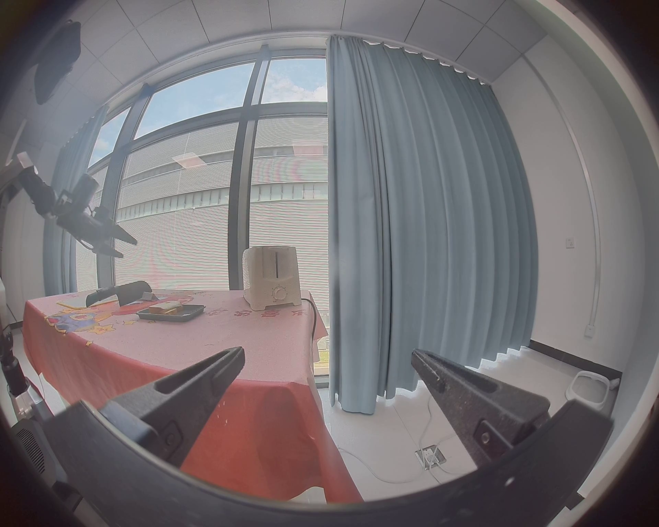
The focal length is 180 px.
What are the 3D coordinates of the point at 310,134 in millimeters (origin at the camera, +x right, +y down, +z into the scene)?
(-111, -869, 1040)

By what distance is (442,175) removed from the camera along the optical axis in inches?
35.95

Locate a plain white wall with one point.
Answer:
(583,206)

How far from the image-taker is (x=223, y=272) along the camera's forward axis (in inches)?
41.86

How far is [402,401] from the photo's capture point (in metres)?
0.906

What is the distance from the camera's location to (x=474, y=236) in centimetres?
94.0

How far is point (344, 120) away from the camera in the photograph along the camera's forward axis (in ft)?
2.704

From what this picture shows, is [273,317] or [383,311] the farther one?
[383,311]

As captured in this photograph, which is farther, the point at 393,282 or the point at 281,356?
the point at 393,282

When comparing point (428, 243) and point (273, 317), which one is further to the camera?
point (428, 243)

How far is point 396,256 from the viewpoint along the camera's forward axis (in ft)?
2.947

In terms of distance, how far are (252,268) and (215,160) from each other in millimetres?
1135

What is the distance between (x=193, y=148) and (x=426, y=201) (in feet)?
5.495

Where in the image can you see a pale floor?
(384, 425)

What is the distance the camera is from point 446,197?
923 millimetres

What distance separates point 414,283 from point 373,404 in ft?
2.390

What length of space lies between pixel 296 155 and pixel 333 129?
306 millimetres

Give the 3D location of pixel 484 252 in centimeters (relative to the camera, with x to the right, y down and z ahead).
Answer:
(105.8, -7.6, 97.0)

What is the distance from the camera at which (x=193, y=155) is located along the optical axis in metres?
1.020
